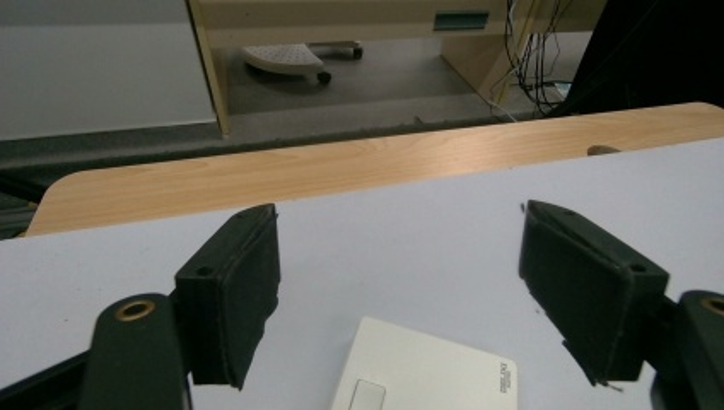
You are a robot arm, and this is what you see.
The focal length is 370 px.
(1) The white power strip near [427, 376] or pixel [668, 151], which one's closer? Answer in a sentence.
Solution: Looking at pixel [668, 151] and the white power strip near [427, 376], what sits nearer the lens is the white power strip near [427, 376].
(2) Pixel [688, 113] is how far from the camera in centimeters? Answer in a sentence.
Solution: Pixel [688, 113] sits 47.9 centimetres from the camera.
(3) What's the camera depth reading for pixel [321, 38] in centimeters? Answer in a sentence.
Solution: The estimated depth of pixel [321, 38] from the camera is 124.8 centimetres.
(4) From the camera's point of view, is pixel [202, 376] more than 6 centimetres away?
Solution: yes
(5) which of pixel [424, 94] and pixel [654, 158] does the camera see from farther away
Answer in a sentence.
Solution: As for pixel [424, 94] and pixel [654, 158], the farther away is pixel [424, 94].
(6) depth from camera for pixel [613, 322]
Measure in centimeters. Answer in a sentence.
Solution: Along the camera's viewing axis, pixel [613, 322] is 6.7 centimetres out.
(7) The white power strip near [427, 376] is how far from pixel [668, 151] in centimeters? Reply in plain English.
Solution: Straight-line distance, pixel [668, 151] to the white power strip near [427, 376]: 37.5 centimetres.
